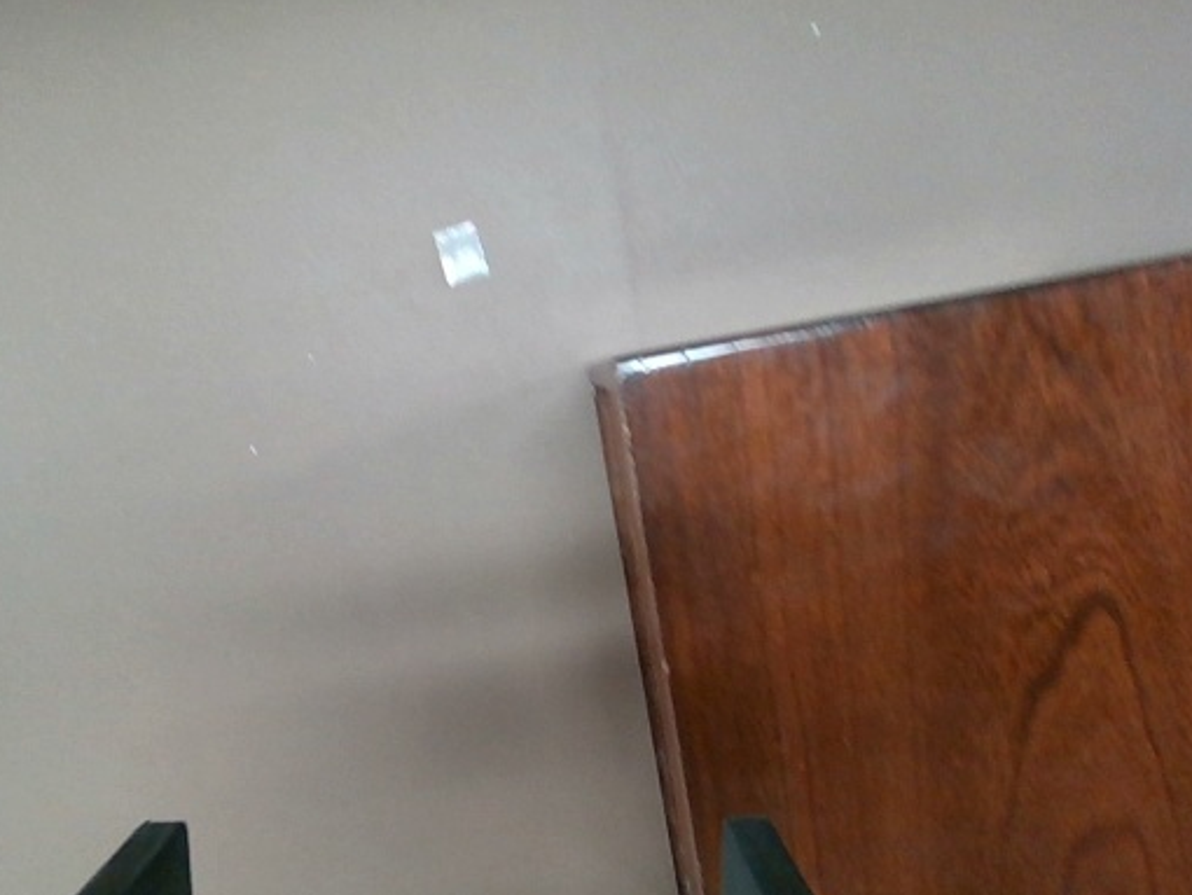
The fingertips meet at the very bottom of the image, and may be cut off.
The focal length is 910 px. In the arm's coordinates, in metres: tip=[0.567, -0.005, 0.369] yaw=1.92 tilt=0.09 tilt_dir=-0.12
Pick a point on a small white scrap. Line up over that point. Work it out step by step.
Small white scrap: at (463, 253)
Where the gripper would land: (522, 509)
Gap right in the image ≈ -0.030 m
Gap up in the image ≈ 0.147 m
Image right, in the arm's axes = (cos(yaw), sin(yaw)) = (cos(1.92), sin(1.92)) = (-0.342, 0.940)
Image up, in the arm's axes = (-sin(yaw), cos(yaw)) = (-0.940, -0.342)
Move = gap right · image right + gap up · image up = -0.030 · (-0.342, 0.940) + 0.147 · (-0.940, -0.342) = (-0.128, -0.078) m
Goal = tip + move = (0.567, -0.005) + (-0.128, -0.078) = (0.439, -0.083) m
Length of the move = √((-0.128)² + (-0.078)²) = 0.150 m
Lined up before the move (within 0.02 m)? 0.150 ≥ 0.02, so no
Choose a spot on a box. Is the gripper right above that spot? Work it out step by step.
Box: at (954, 639)
Where the gripper would land: (522, 509)
Gap right in the image ≈ 0.162 m
Gap up in the image ≈ -0.016 m
Image right, in the arm's axes = (cos(yaw), sin(yaw)) = (cos(1.92), sin(1.92)) = (-0.342, 0.940)
Image up, in the arm's axes = (-sin(yaw), cos(yaw)) = (-0.940, -0.342)
Move = gap right · image right + gap up · image up = 0.162 · (-0.342, 0.940) + (-0.016) · (-0.940, -0.342) = (-0.040, 0.158) m
Goal = tip + move = (0.567, -0.005) + (-0.040, 0.158) = (0.527, 0.153) m
Length of the move = √((-0.040)² + 0.158²) = 0.163 m
Lined up (within 0.02 m)? 0.163 ≥ 0.02, so no
